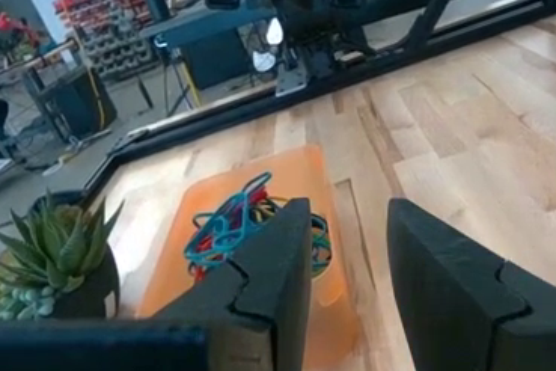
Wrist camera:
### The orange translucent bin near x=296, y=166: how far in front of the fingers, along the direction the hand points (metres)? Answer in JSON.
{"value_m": 0.267}

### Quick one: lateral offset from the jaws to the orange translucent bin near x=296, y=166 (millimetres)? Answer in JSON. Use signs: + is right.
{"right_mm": -19}

